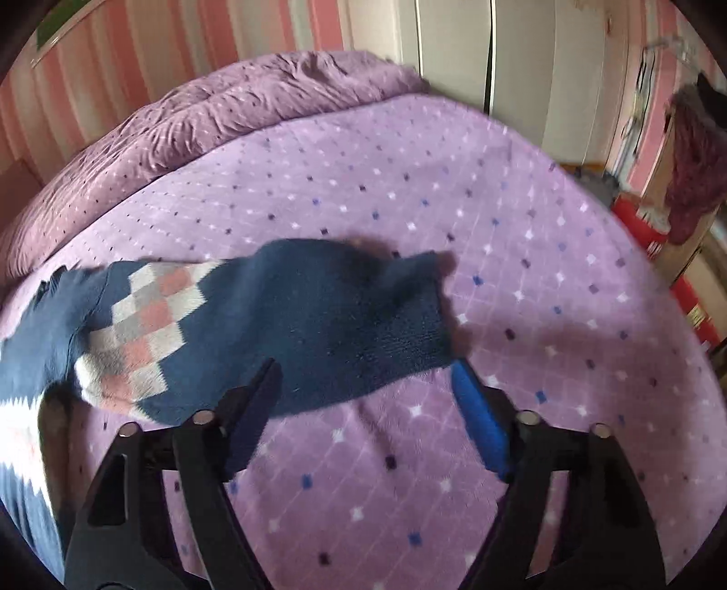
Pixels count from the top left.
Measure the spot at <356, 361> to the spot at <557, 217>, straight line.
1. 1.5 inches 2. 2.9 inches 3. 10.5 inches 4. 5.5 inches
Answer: 3
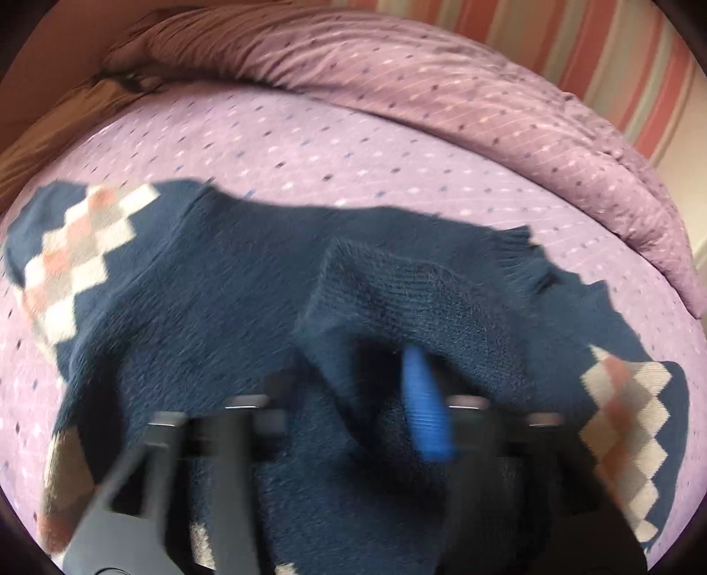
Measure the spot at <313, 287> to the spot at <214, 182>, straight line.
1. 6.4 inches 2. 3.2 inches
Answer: 1
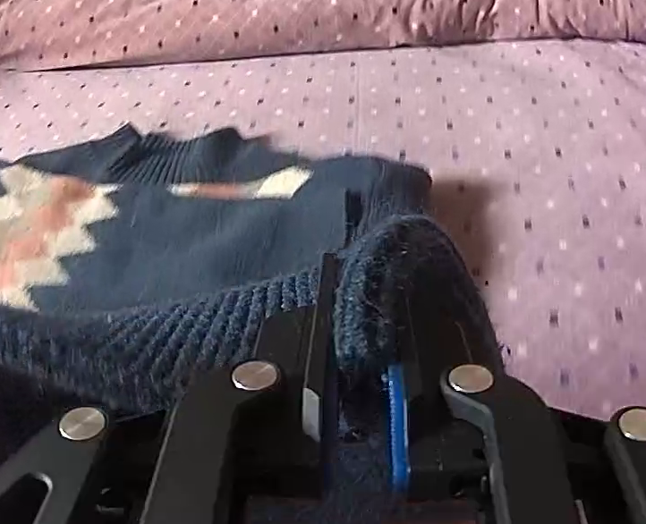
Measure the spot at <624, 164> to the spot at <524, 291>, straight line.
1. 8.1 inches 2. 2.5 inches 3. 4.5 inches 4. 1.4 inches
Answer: 1
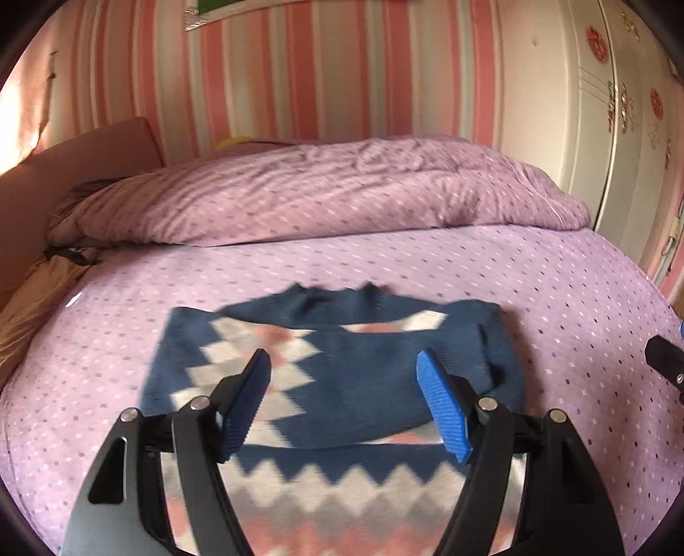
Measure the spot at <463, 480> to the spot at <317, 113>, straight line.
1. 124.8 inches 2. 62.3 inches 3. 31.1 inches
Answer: 2
